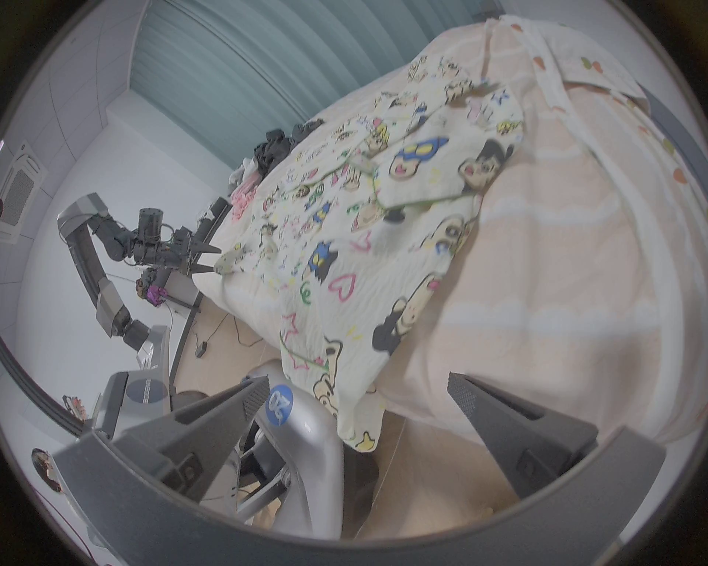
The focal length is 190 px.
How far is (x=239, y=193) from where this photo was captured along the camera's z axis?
2.616 feet

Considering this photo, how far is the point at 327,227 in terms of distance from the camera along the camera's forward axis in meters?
0.21

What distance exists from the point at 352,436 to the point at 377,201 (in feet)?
0.61

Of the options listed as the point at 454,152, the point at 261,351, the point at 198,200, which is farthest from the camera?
the point at 198,200

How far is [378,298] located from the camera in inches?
5.30

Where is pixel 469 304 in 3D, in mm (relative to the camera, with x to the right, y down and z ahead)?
(70, 12, 104)

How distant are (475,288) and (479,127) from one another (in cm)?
17.0

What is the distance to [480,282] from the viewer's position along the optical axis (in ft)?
0.34

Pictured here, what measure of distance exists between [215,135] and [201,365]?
8.700 feet

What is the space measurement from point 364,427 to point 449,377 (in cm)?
7.1

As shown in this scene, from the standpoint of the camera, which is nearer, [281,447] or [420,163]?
[420,163]

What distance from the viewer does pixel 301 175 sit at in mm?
386

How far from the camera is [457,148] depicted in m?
0.12

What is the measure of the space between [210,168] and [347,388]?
3210 mm

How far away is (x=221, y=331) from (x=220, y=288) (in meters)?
1.26

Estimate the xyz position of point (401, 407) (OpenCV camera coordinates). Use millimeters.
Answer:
(35, 90, 121)

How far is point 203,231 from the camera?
208.6cm

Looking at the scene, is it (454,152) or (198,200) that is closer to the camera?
(454,152)

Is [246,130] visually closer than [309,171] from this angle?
No

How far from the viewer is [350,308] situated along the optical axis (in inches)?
5.47

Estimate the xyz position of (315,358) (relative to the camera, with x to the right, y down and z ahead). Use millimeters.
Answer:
(-36, 70, 169)

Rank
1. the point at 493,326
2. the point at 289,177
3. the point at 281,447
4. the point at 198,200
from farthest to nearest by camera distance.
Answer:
the point at 198,200 > the point at 289,177 > the point at 281,447 > the point at 493,326

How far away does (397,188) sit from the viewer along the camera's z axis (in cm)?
15.2
